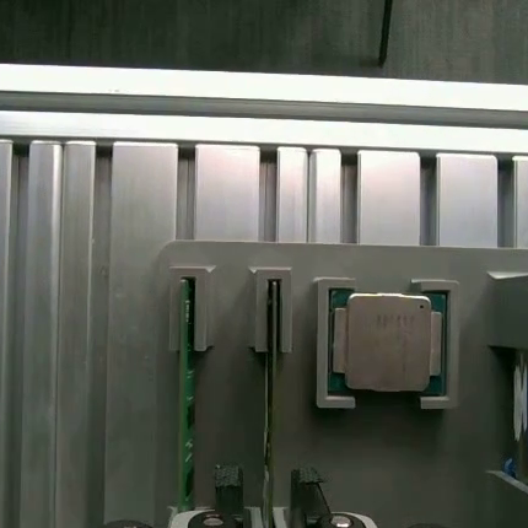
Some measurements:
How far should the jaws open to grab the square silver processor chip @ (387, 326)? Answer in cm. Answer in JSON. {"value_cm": 4}
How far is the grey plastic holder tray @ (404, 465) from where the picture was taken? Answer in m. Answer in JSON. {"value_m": 0.23}
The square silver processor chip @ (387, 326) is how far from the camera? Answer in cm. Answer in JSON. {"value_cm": 21}
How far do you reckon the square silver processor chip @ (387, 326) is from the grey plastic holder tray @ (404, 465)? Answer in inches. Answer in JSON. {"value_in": 3}
